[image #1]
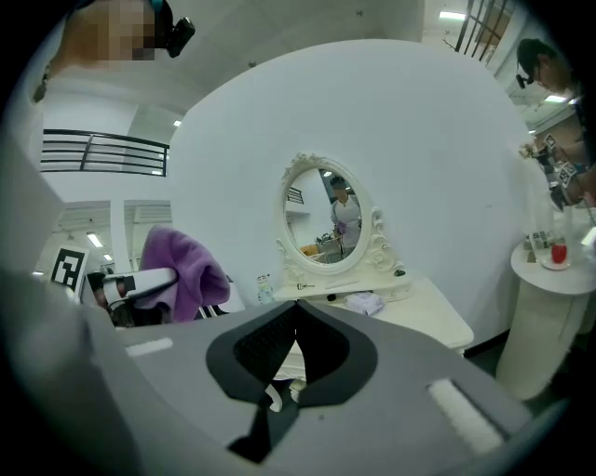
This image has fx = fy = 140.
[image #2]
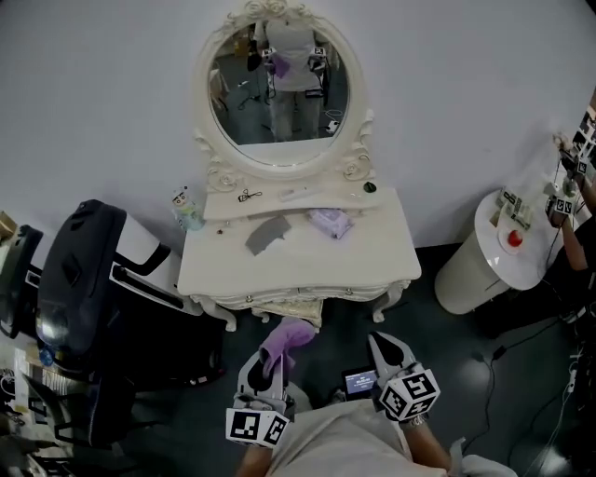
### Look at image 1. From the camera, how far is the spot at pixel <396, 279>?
Looks like 0.537 meters.

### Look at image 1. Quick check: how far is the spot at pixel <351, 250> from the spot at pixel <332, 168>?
roughly 0.452 meters

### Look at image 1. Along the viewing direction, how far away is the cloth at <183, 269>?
0.167 meters.

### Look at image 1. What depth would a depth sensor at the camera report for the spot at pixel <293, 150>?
Close to 0.785 meters.

